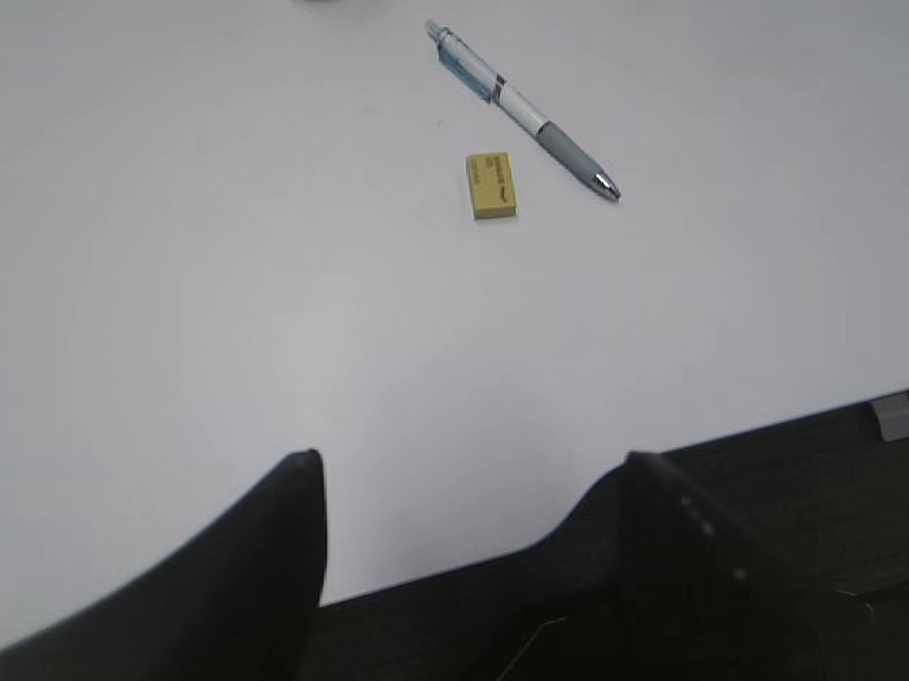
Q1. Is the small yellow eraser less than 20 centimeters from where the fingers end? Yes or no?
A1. no

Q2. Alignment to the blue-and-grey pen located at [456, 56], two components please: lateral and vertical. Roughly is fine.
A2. left: 0 centimeters, up: 7 centimeters

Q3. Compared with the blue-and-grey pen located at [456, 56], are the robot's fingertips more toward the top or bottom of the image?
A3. bottom

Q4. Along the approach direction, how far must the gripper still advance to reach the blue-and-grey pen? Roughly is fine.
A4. around 31 centimeters

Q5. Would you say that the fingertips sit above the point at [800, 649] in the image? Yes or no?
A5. yes

